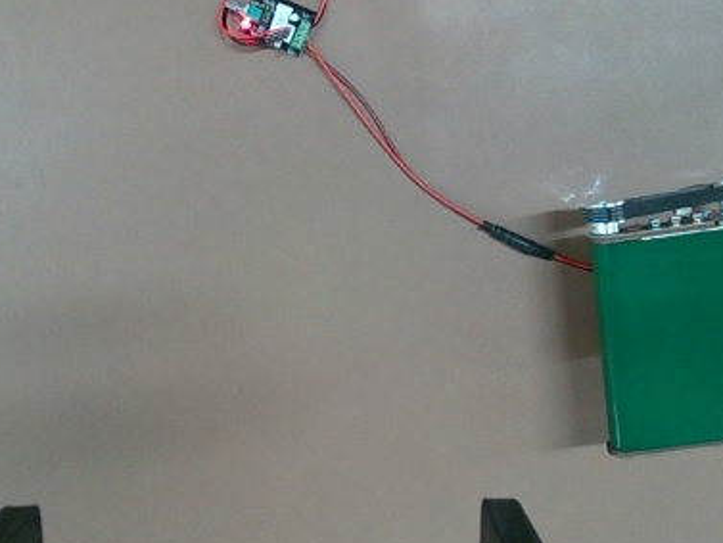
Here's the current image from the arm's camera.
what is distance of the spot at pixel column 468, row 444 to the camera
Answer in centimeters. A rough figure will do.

60 centimeters.

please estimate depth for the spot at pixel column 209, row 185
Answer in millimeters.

561 millimeters.

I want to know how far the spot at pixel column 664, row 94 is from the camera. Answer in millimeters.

564 millimeters.

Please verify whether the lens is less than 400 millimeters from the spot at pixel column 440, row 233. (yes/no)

No.

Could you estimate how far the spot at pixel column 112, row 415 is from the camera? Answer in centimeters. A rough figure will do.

59 centimeters.

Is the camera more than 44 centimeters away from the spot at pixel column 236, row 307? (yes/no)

Yes.

